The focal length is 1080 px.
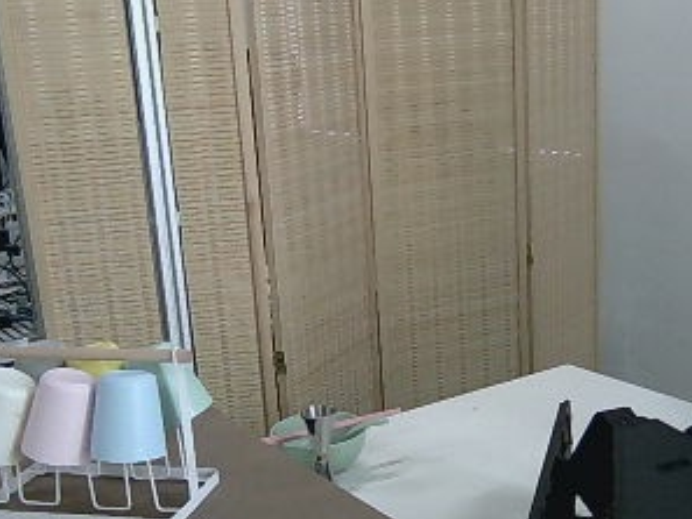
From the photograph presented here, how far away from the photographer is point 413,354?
7.973 ft

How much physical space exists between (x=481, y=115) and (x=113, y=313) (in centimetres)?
95.6

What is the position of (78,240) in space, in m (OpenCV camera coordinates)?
(-0.467, -0.030, 1.922)

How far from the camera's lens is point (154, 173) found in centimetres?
139.4

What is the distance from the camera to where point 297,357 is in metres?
2.067

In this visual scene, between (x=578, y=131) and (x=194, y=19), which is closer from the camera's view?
(x=194, y=19)

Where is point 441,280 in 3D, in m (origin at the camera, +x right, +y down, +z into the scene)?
(0.217, 0.048, 2.439)

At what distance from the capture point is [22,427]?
110.3cm

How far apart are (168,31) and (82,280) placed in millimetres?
458

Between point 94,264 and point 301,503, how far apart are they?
936mm

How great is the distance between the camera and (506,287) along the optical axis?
2.553 m

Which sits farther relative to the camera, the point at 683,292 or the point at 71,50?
the point at 683,292

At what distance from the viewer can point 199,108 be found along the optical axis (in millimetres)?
1880

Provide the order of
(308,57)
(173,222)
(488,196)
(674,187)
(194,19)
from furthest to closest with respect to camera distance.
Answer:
1. (674,187)
2. (488,196)
3. (308,57)
4. (194,19)
5. (173,222)

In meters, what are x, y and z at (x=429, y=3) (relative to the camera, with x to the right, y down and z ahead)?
(0.178, -0.534, 2.319)

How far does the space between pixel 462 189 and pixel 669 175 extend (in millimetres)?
1055

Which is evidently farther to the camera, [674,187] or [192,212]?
[674,187]

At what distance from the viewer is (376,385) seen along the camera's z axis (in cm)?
239.1

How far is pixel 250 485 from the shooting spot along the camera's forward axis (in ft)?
3.900

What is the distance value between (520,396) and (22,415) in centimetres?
85.3

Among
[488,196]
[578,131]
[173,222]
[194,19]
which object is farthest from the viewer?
[578,131]

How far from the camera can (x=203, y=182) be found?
1907 mm

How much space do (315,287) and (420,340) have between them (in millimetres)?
412
